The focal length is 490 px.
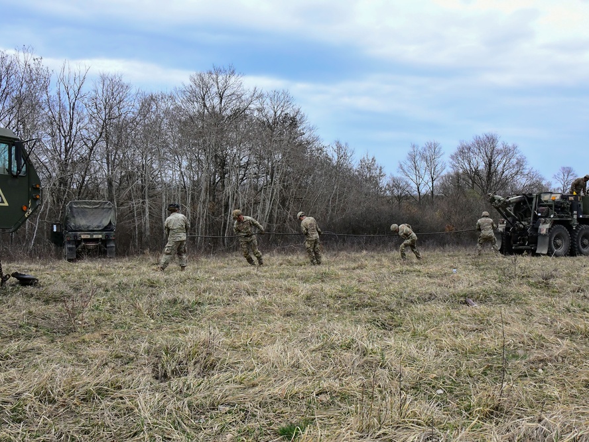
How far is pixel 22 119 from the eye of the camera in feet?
68.6

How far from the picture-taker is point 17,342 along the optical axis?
4.76m

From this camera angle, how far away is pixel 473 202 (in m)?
29.1

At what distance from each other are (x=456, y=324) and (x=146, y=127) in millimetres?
19372

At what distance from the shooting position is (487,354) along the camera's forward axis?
4.45m

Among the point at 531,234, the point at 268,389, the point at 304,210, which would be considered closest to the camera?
the point at 268,389

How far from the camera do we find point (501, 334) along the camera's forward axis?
5035 millimetres

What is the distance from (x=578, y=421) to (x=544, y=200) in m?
13.5

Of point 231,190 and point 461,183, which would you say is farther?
point 461,183

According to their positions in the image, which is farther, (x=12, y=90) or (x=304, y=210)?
(x=304, y=210)

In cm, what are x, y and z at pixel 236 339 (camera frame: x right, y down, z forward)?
(-58, 117, 481)

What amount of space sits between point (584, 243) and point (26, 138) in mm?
21628

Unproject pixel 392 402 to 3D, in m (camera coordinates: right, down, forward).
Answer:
(0.66, 1.22, 3.27)

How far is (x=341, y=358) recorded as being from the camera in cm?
423

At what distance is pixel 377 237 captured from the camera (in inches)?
877

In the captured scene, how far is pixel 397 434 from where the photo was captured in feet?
9.55

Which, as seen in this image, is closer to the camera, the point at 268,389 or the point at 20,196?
the point at 268,389

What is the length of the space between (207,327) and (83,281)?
14.7ft

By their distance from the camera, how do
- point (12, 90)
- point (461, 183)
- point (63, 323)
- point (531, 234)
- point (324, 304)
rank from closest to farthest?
point (63, 323), point (324, 304), point (531, 234), point (12, 90), point (461, 183)

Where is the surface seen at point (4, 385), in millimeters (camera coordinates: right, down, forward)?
(-2128, 1204, 3540)

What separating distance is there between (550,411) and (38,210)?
2024 centimetres

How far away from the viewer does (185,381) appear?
12.1 ft

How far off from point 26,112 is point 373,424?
73.8 ft
